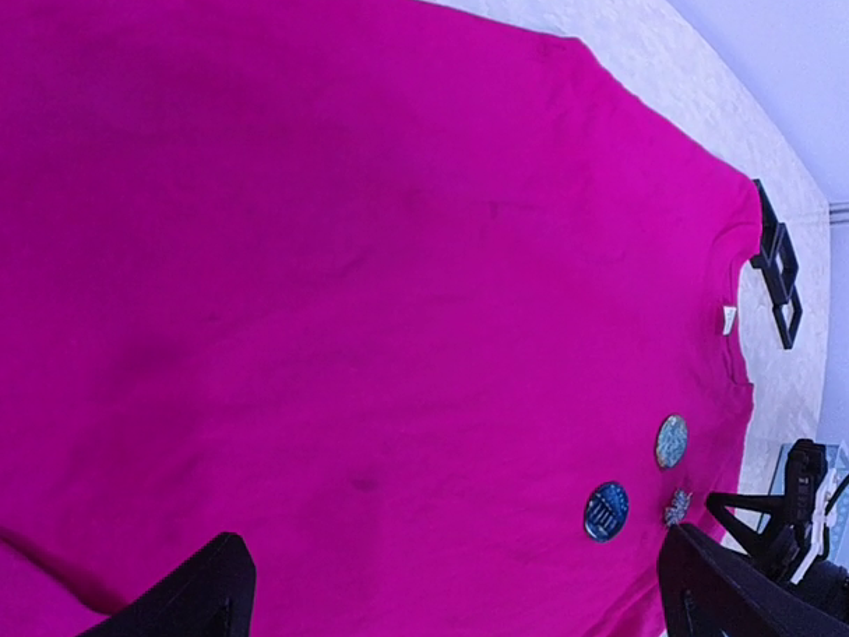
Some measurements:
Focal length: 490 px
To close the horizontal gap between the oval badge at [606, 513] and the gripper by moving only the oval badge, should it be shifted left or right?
left
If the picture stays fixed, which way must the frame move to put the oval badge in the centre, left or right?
right
